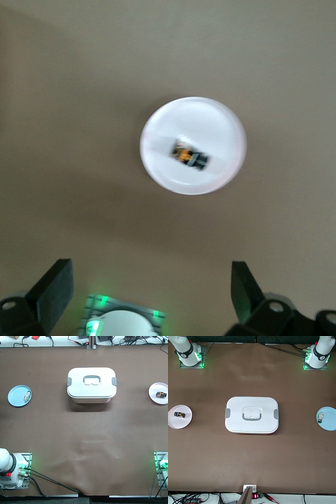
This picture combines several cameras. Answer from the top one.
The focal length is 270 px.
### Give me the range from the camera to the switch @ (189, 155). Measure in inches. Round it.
About 19 inches from the camera.

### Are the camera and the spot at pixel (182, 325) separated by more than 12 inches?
yes

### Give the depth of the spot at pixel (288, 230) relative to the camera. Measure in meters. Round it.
It's 0.56 meters away.

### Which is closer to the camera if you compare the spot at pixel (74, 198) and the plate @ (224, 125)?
the plate @ (224, 125)

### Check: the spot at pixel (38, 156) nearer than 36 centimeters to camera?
no

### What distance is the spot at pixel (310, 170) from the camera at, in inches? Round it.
The camera is 20 inches from the spot at pixel (310, 170).

